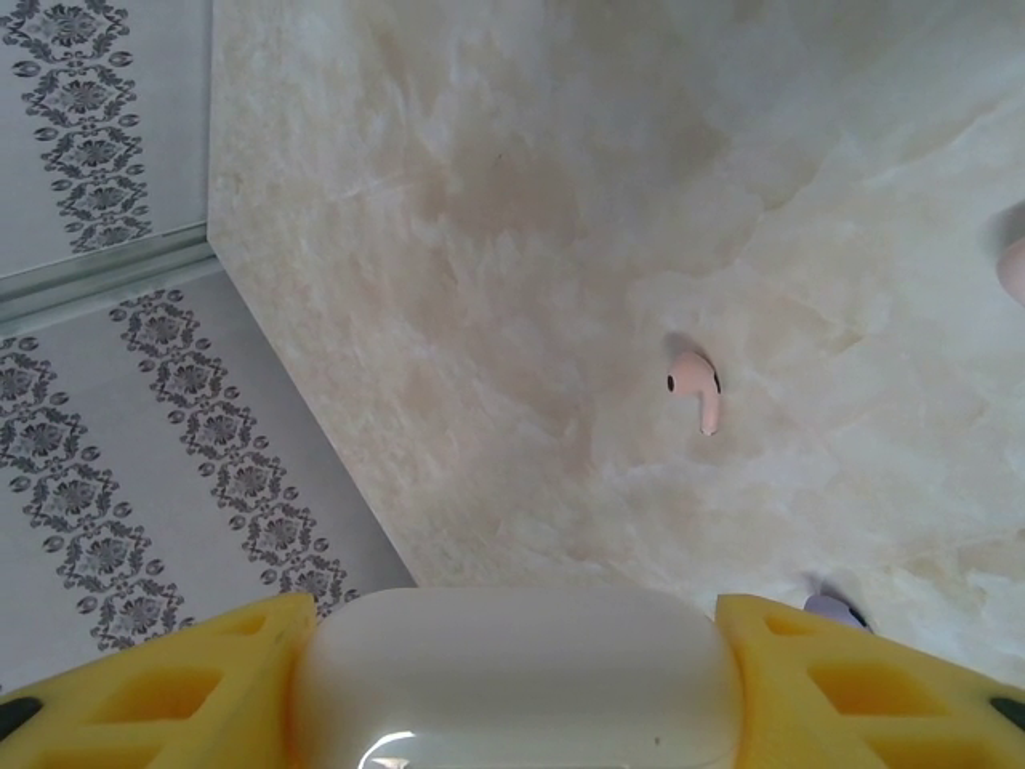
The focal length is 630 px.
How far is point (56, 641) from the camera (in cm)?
51.4
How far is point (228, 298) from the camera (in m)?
0.67
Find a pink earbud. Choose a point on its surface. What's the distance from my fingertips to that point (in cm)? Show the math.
Where the fingertips would meet: at (517, 629), depth ≈ 9.3 cm
Pink earbud: at (692, 375), depth ≈ 21.6 cm
Forward = object depth − fingertip depth = 21.6 − 9.3 = 12.3 cm
Right of the fingertips ≈ 6.1 cm
Down from the fingertips ≈ -4.1 cm
Distance = √(forward² + right² + down²) = √(12.3² + 6.1² + (-4.1)²) = 14.3 cm
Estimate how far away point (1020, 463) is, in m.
0.16
